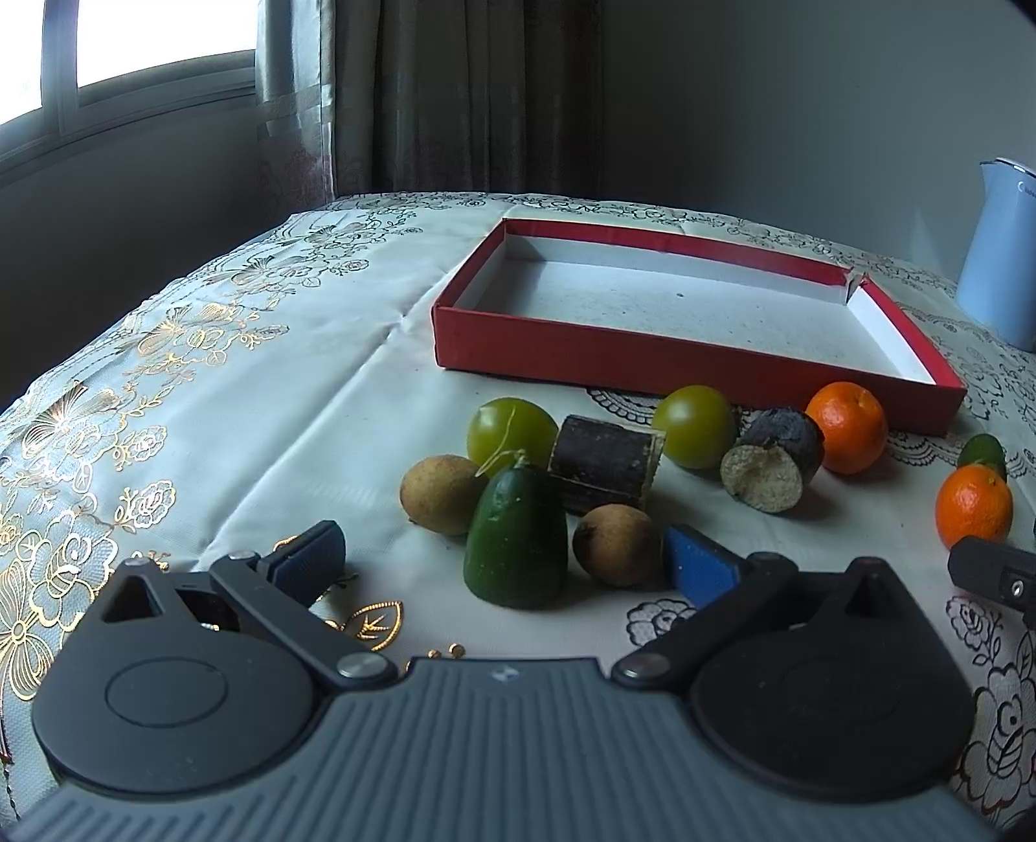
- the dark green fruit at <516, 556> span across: 3 cm
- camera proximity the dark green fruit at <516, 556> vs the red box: The dark green fruit
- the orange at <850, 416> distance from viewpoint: 17 cm
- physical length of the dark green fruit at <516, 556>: 4 cm
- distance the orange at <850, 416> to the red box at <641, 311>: 16 cm
